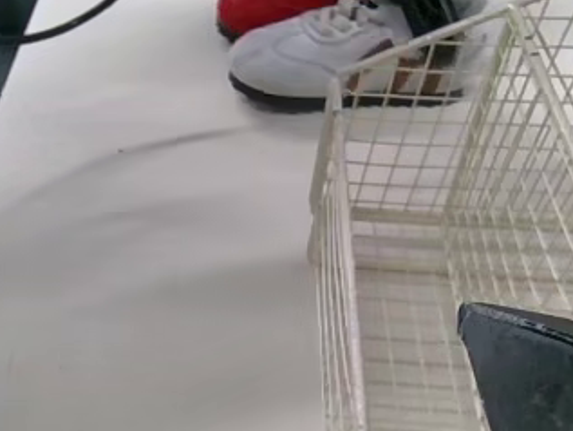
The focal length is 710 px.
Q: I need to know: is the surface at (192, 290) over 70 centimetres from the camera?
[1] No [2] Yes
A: 1
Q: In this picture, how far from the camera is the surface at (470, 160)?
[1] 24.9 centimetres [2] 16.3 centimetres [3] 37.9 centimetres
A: 3
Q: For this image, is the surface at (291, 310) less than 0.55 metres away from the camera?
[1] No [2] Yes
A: 2
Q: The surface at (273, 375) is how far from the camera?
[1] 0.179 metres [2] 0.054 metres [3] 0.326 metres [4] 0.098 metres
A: 3
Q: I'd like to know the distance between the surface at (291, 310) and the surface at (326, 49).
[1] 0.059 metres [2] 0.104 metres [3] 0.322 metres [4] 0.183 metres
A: 4
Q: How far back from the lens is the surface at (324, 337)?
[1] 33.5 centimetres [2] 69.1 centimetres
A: 1
